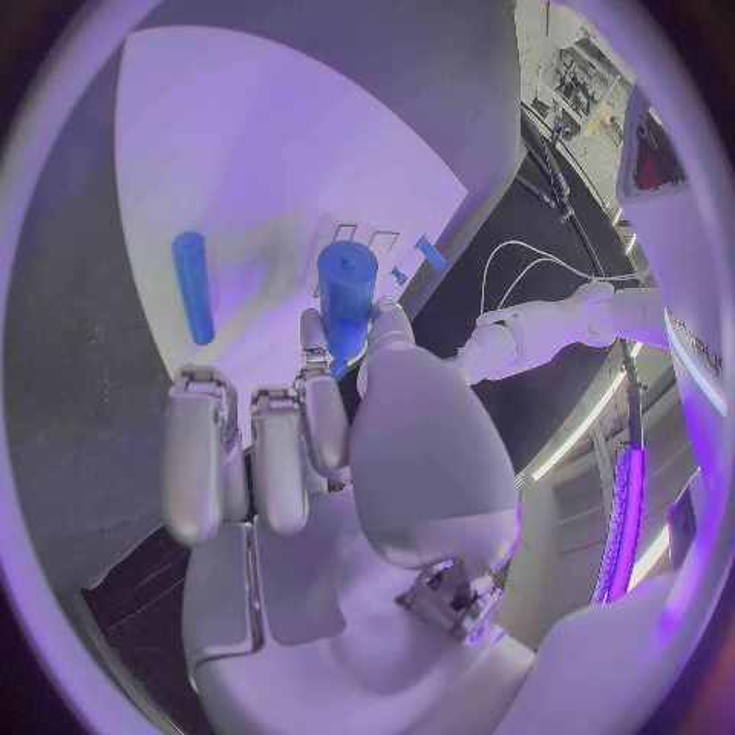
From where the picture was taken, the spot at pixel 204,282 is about 75mm away.
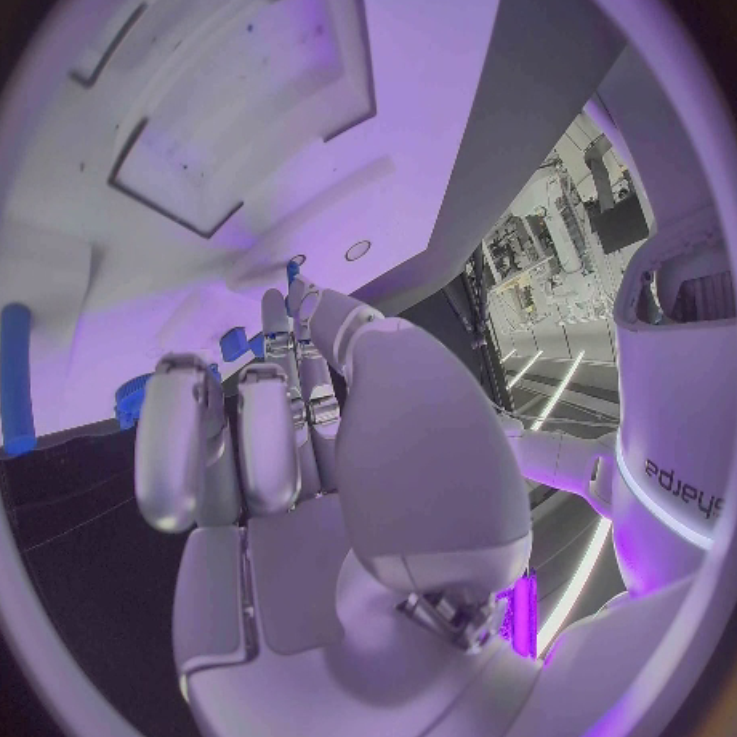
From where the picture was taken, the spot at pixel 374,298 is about 345mm away.
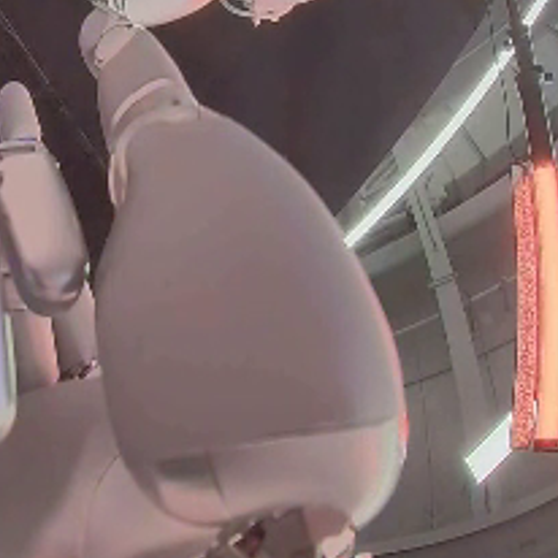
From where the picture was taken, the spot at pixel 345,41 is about 846mm away.
